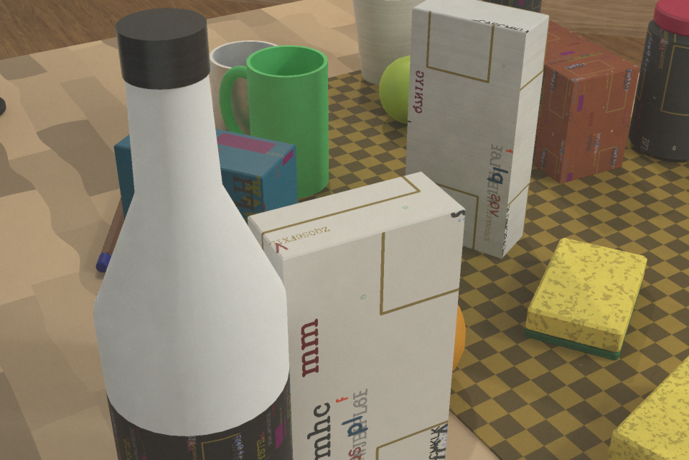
Input: Where along the depth axis is the pencil at x=110, y=239, counting from the camera?
Output: Around 0.740 metres
Input: distance from camera to the sponge at x=586, y=298?
Output: Around 0.648 metres
Input: What's the range from the camera to the surface at x=217, y=261?
Output: Around 0.347 metres
Input: I need to know which is nearer the camera, the surface at x=463, y=339 or the box at x=476, y=111.
Output: The surface at x=463, y=339
